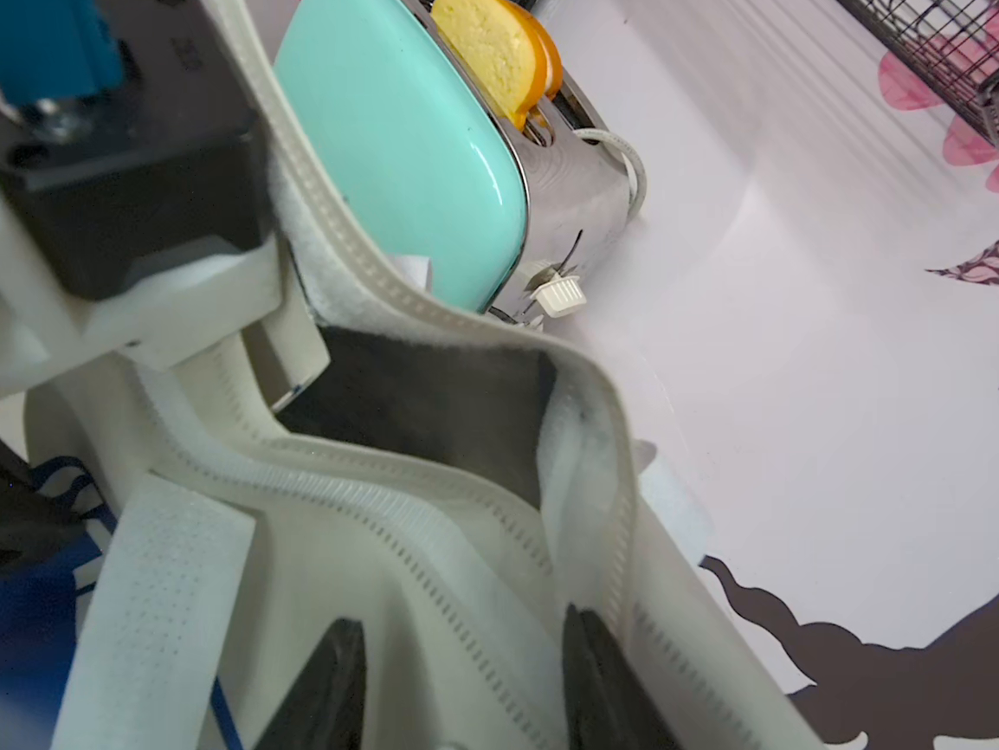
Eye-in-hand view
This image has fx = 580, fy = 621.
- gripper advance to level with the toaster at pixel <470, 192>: 11 in
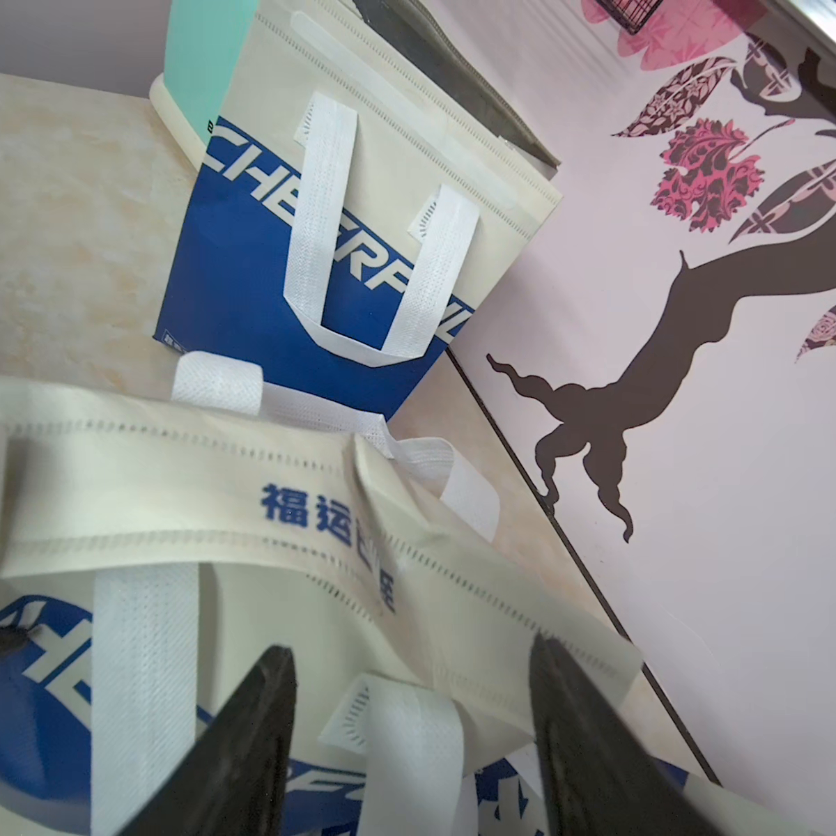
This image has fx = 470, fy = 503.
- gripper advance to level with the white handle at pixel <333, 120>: 9 in
